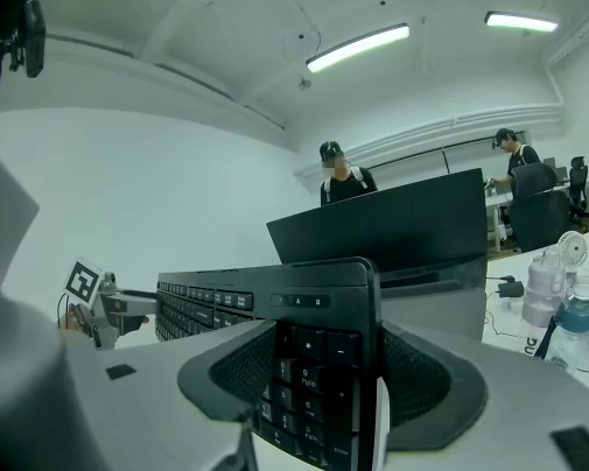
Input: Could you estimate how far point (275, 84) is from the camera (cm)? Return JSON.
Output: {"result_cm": 221.7}
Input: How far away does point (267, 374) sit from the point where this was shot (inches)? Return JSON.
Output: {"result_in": 3.8}
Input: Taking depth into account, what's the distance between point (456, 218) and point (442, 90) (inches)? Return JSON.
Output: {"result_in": 121.3}
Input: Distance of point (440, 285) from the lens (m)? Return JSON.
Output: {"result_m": 0.254}
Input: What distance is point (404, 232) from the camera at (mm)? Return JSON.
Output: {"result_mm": 372}
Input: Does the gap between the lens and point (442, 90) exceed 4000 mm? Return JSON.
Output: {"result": false}
